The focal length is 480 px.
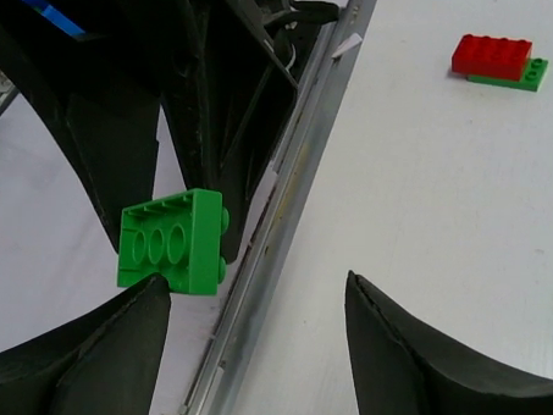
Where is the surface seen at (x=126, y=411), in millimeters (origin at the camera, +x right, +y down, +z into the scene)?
(-34, 47, 106)

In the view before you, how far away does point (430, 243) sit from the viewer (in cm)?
39.9

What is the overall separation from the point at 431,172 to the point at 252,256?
18.2 centimetres

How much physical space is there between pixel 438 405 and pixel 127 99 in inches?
7.52

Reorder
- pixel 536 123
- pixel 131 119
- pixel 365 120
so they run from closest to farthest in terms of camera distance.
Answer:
pixel 131 119
pixel 536 123
pixel 365 120

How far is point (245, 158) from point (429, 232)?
254mm

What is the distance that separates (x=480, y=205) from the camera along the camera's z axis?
15.86 inches

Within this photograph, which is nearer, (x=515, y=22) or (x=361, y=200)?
(x=361, y=200)

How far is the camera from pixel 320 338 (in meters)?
0.387

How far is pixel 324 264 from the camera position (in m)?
0.423

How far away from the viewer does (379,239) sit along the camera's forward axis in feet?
1.370

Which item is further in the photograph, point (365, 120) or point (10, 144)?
point (10, 144)

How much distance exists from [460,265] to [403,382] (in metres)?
0.325

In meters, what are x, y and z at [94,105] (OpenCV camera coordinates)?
(-0.074, -0.041, 0.197)

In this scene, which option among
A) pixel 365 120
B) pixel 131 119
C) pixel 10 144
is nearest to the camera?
pixel 131 119

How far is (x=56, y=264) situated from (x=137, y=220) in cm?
39.5

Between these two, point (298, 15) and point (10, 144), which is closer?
point (298, 15)

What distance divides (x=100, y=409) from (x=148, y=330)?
0.114ft

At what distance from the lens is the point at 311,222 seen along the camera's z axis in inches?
17.76

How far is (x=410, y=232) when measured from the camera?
411 mm

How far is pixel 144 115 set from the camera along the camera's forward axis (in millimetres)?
226

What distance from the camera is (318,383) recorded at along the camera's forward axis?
0.367 m

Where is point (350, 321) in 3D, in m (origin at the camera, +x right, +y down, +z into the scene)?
(0.022, 0.034, 0.140)
